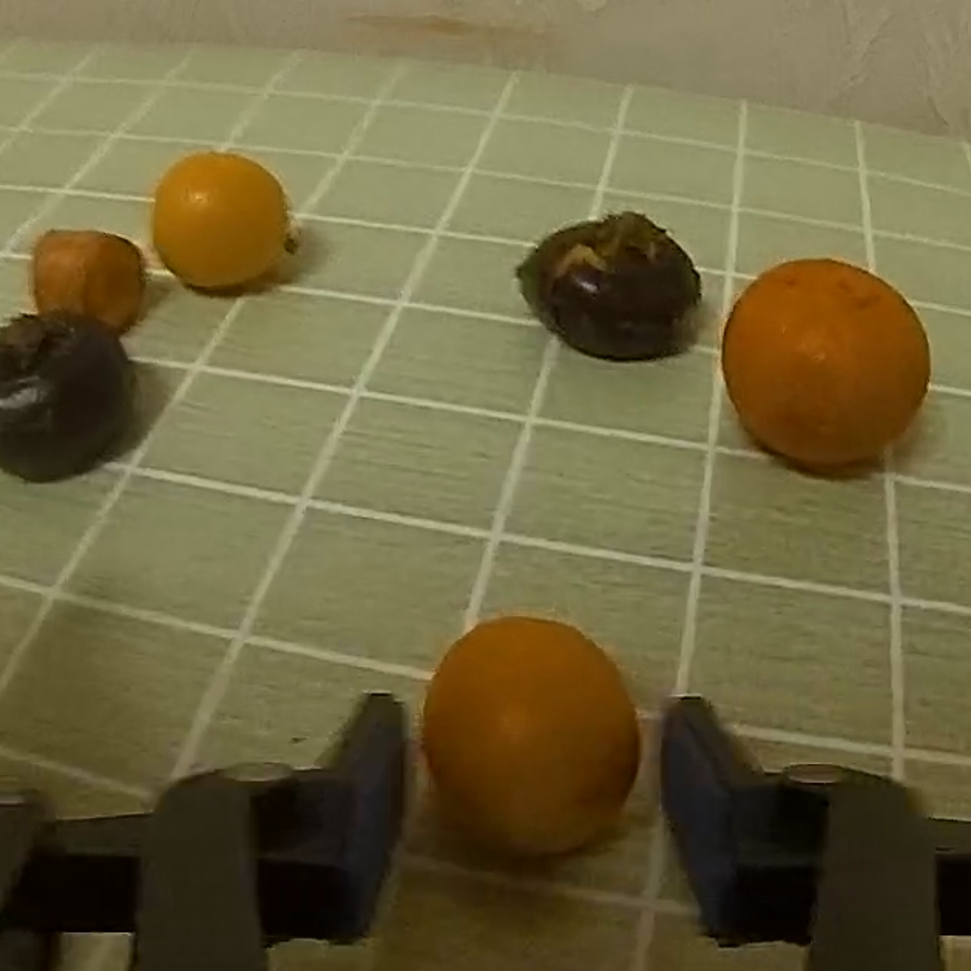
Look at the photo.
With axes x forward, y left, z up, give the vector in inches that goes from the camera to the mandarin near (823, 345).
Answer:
(8.5, -2.2, 0.7)
